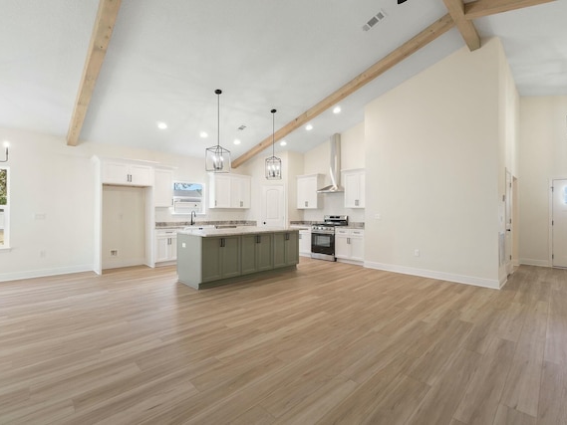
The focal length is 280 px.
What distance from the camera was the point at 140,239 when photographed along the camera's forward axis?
7.10 m

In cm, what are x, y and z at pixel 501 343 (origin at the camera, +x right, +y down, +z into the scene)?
(212, 128, 269)

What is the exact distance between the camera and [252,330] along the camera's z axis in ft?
9.97

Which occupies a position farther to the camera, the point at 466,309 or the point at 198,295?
the point at 198,295

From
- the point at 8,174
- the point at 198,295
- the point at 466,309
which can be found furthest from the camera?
the point at 8,174

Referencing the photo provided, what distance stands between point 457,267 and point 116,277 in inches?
253

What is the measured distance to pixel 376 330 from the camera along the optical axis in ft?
9.85

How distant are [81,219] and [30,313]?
299cm

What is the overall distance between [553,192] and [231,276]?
7.18 meters

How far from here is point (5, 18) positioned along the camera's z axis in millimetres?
3296

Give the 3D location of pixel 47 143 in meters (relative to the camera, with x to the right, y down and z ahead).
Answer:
(-4.74, -1.38, 5.82)

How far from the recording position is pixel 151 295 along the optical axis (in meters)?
4.39

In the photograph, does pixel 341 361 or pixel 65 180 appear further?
pixel 65 180

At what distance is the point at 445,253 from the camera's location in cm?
509

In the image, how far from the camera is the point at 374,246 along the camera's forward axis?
6.22 meters

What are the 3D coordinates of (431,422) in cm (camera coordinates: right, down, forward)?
(90, 127, 169)

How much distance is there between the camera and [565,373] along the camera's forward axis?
219cm

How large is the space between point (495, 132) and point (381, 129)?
2.13 m

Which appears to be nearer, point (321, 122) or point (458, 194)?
point (458, 194)

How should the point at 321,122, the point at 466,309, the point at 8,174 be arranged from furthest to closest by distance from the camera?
the point at 321,122 → the point at 8,174 → the point at 466,309

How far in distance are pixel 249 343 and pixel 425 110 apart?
516 cm

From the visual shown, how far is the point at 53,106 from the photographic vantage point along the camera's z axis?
16.3ft

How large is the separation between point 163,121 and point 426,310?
234 inches
